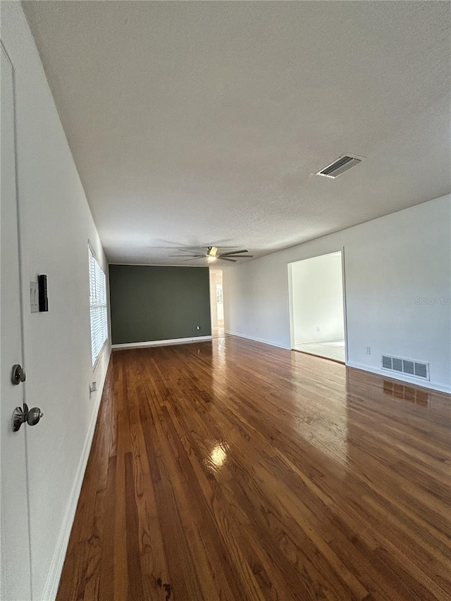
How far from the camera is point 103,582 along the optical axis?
117 cm

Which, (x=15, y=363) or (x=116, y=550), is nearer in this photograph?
(x=15, y=363)

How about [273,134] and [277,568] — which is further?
[273,134]

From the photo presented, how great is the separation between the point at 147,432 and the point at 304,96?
3.06 meters

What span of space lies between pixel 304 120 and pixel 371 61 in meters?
0.48

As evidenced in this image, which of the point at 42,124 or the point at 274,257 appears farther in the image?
the point at 274,257

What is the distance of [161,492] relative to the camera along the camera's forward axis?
5.70ft

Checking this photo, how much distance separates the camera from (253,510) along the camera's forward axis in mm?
1563

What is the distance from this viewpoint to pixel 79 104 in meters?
1.52

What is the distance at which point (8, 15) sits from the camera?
3.03 ft

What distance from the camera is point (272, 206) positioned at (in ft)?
11.1

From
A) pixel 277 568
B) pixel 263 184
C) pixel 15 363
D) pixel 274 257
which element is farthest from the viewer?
pixel 274 257

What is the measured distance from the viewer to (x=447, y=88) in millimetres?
1510

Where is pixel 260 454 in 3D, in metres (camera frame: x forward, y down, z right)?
(2.12, 1.29, 0.29)

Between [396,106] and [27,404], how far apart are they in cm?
256

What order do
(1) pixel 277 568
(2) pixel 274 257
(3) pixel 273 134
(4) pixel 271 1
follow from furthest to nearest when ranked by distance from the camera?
(2) pixel 274 257, (3) pixel 273 134, (1) pixel 277 568, (4) pixel 271 1

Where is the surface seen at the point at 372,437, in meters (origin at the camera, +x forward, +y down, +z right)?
(2.33, 1.26, 1.36)

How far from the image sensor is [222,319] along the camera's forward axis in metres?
13.7

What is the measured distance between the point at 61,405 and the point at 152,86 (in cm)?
188

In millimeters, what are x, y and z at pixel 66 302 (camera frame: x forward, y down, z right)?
(1742, 15, -1095)

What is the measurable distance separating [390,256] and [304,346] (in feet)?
11.3

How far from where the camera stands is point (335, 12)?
3.52 feet

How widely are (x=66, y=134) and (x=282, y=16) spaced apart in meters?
1.54
